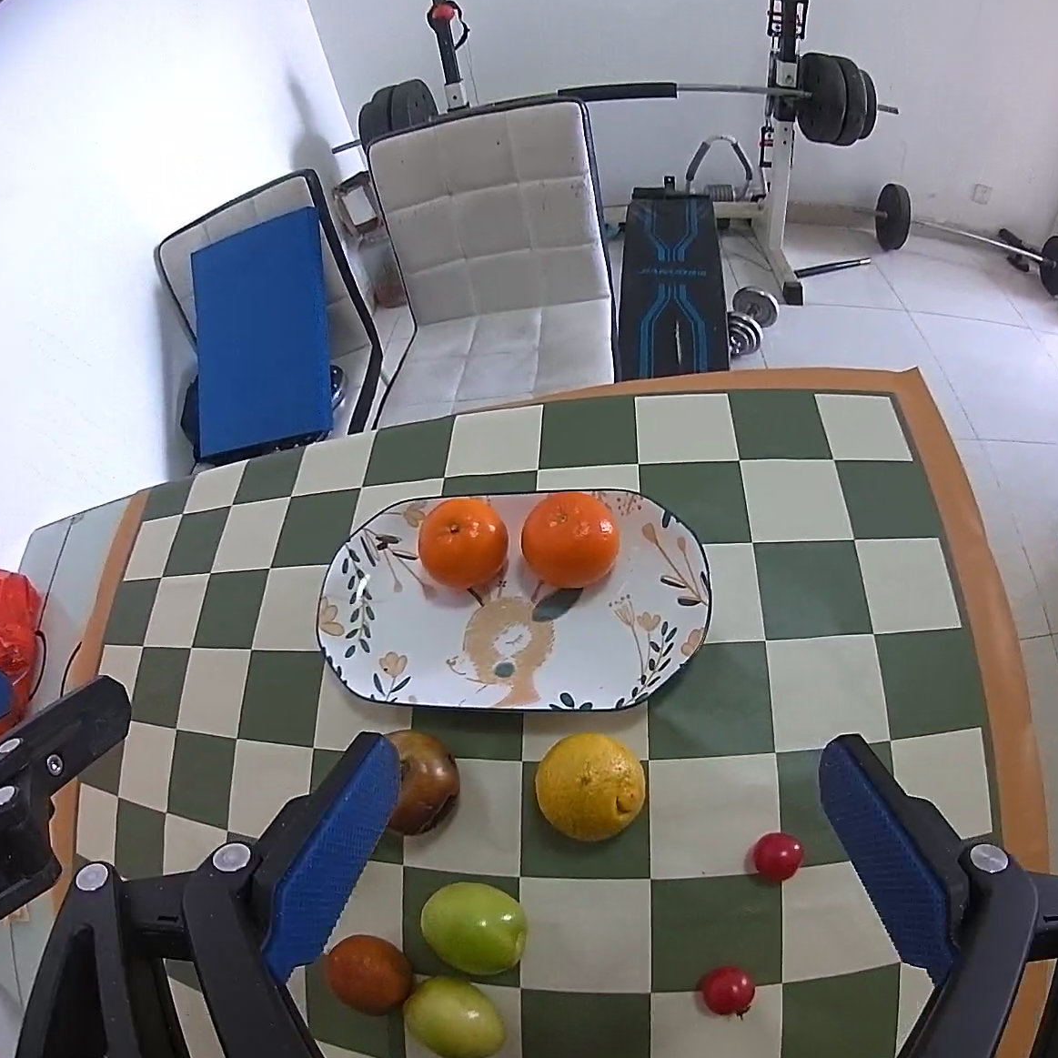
whats closer to the camera the dark orange-red fruit or the oval plate
Tell me briefly.
Answer: The nearer one is the dark orange-red fruit.
whats closer to the camera the yellow citrus or the checkered desk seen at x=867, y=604
Tell me briefly.
Answer: The nearer one is the yellow citrus.
How wide does the yellow citrus measure? Roughly is fine. Tell me briefly.
Answer: Somewhere near 6 cm.
Please determine how far apart the oval plate seen at x=658, y=640 and the yellow citrus seen at x=591, y=786 are. Roughly is fine. Tell me briefly.
Answer: roughly 12 cm
